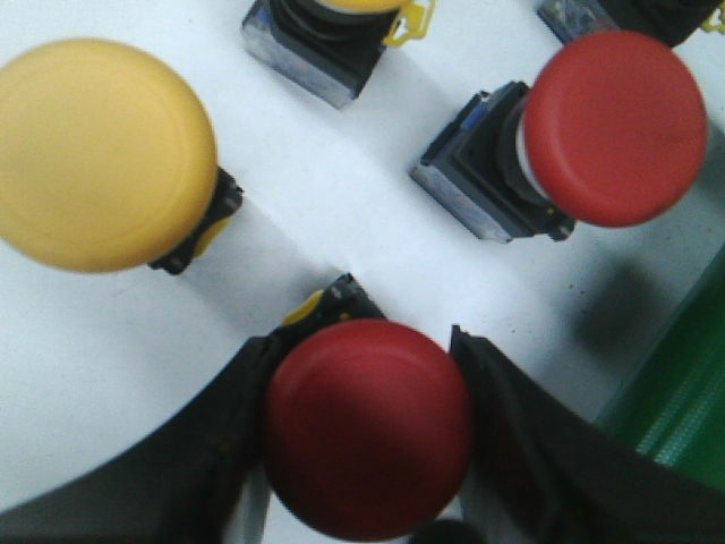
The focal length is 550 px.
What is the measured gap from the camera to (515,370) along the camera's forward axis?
0.339 feet

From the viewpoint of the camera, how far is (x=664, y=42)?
6.30 inches

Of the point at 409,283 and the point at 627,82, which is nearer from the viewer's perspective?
the point at 627,82

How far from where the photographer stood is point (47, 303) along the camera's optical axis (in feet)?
0.511

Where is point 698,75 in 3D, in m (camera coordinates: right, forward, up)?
(0.118, 0.197, 0.060)

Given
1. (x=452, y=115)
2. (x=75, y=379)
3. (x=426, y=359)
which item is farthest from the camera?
(x=452, y=115)

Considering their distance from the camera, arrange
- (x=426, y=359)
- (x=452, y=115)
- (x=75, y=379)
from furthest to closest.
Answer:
(x=452, y=115) → (x=75, y=379) → (x=426, y=359)

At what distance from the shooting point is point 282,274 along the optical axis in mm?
169

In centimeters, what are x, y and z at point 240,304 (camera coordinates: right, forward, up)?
(-3.7, 16.6, -1.7)

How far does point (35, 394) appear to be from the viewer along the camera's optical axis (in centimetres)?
15.5

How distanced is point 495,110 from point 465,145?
12 millimetres

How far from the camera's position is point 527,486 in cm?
7.9

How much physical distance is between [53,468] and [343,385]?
109 millimetres

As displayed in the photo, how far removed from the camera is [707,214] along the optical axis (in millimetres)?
196

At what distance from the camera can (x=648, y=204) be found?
0.108 metres

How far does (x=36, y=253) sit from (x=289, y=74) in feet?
0.319

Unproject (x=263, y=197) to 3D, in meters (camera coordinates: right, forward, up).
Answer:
(-0.030, 0.168, 0.015)

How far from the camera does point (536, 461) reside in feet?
0.254

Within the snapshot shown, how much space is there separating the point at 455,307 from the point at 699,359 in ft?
0.238

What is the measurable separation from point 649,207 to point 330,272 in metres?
0.093

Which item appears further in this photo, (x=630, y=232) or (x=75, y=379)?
(x=630, y=232)

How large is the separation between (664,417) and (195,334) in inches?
4.80

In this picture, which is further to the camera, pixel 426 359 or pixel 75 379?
pixel 75 379
